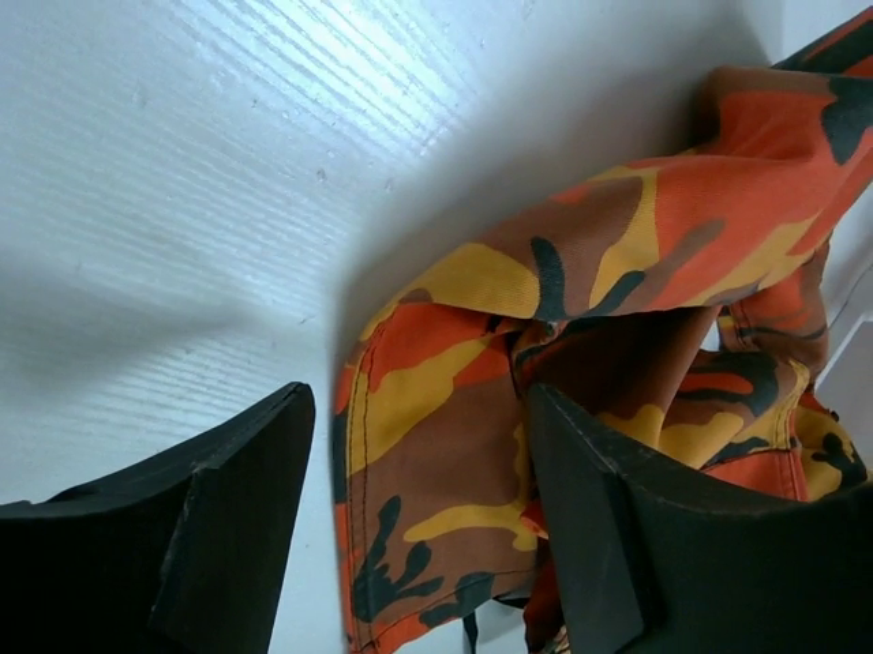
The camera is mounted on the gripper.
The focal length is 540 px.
<question>Looking down the gripper's axis, how far ahead of the tips is the cloth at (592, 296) (cm)? Reply in plain English.</question>
<answer>In the gripper's forward direction, the gap from the tips to the cloth measures 3.8 centimeters.</answer>
<question>Right or left: which way to slide the gripper toward the cloth? Reply in plain English.</question>
<answer>The cloth lies to the gripper's right.</answer>
